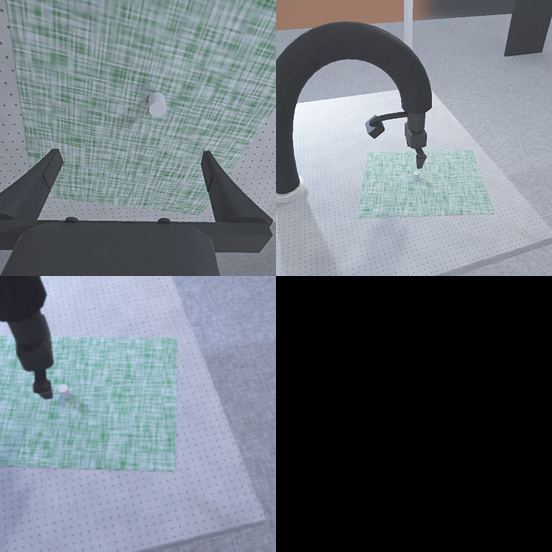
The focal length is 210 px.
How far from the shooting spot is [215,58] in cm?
18.5

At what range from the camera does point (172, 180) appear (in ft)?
0.94

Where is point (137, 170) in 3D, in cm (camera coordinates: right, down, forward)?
(-0.1, 4.3, 27.5)

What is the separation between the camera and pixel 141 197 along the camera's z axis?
1.019 ft

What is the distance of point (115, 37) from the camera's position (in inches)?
6.99

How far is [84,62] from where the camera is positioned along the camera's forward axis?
0.19m

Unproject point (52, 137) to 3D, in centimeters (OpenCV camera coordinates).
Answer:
(-9.8, 0.0, 24.5)

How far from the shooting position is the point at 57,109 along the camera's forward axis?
0.726 ft

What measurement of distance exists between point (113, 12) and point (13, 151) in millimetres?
198

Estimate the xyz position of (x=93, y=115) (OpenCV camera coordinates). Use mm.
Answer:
(-48, -24, 225)

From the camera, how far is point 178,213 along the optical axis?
33.7 centimetres

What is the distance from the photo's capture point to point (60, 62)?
0.19 metres

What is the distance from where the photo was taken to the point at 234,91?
20.3 centimetres

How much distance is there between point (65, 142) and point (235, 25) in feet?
0.69

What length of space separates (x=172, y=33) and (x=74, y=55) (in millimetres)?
89

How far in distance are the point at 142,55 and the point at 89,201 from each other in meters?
0.23

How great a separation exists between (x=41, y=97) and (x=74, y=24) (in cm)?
7.9
